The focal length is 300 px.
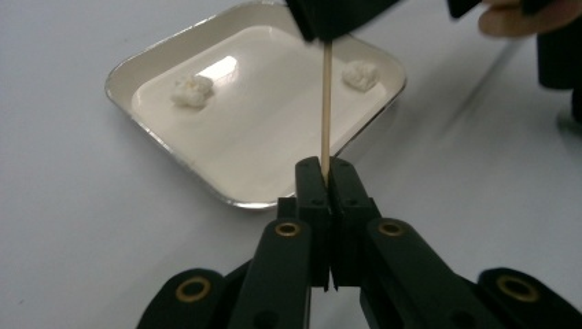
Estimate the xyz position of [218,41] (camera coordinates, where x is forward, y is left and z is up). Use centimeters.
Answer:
(23.5, 5.7, 9.7)

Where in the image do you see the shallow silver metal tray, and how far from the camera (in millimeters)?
(223, 136), 180 millimeters

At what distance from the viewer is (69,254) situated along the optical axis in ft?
0.46

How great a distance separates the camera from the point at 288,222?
0.239ft

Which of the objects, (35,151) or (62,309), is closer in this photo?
(62,309)

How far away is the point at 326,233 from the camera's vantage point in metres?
0.08

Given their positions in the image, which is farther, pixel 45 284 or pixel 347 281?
pixel 45 284

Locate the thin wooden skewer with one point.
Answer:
[327, 108]

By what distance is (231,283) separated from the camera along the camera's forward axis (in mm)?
61

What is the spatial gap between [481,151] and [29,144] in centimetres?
27.1

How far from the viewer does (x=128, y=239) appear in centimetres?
14.4

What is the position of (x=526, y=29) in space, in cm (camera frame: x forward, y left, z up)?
(14.1, -11.2, 6.5)

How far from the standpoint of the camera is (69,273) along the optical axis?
0.13m

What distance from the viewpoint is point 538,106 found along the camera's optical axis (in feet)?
0.66

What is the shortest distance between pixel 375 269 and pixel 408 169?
0.385 feet

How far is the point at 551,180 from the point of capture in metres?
0.17

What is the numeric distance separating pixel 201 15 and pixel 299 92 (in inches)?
5.24

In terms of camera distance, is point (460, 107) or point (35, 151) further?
point (460, 107)

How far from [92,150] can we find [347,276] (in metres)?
0.17
